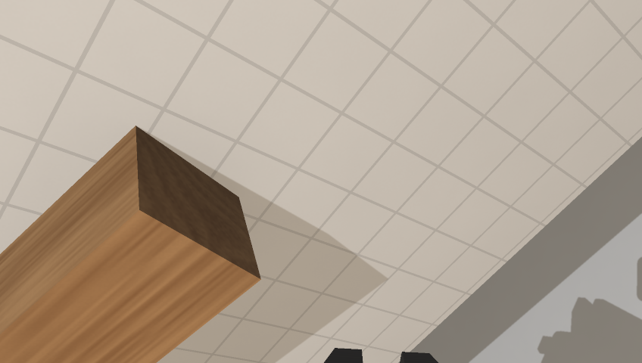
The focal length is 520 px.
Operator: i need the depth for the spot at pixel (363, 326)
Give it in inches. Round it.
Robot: The depth is 11 in.
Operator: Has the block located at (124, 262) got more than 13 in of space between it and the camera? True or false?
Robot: False.
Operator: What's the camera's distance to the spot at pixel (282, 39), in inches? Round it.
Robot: 6 in or so.
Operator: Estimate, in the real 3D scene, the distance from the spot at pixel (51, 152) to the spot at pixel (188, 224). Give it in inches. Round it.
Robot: My estimate is 2 in.
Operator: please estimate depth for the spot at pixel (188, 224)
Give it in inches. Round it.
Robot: It's roughly 6 in from the lens.
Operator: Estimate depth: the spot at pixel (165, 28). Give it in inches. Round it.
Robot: About 6 in.
